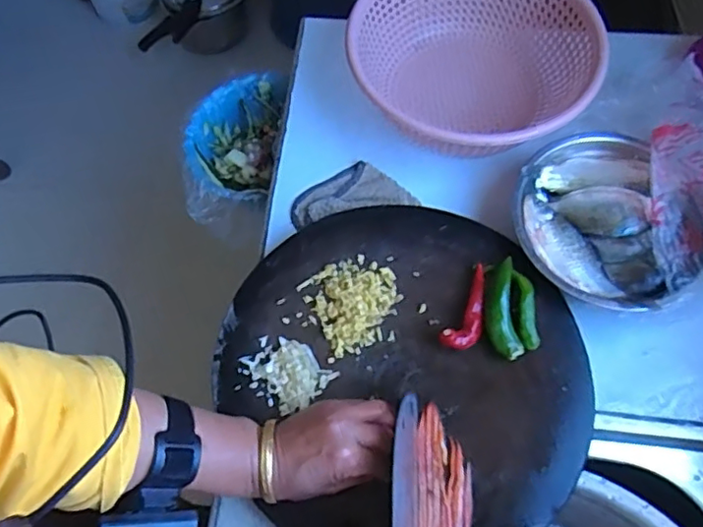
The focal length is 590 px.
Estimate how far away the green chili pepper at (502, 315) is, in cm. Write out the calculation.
Edge pixels: (499, 262), (513, 360)
Real size ≈ 9.1 cm
Size in pixels = √((513 − 499)² + (360 − 262)²) = 99 px
Distance from the camera = focal length × real size ÷ size in pixels = 590 × 9.1 ÷ 99 = 54.2 cm
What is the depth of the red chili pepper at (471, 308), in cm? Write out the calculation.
Edge pixels: (484, 267), (443, 345)
Real size ≈ 8.2 cm
Size in pixels = √((484 − 443)² + (345 − 267)²) = 88 px
Distance from the camera = focal length × real size ÷ size in pixels = 590 × 8.2 ÷ 88 = 55.0 cm
